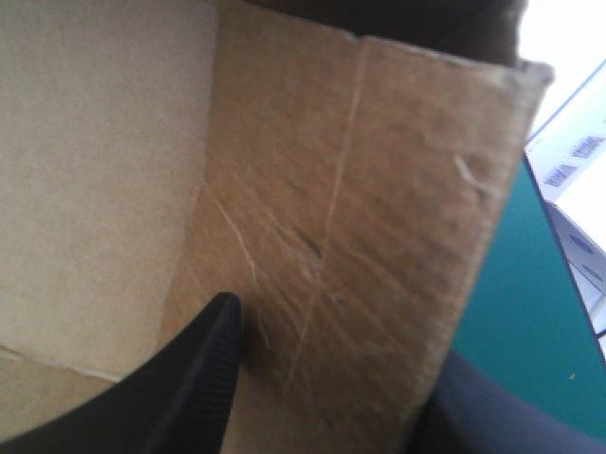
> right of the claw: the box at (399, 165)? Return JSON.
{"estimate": true}
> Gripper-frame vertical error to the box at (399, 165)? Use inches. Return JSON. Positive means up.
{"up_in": 2.0}
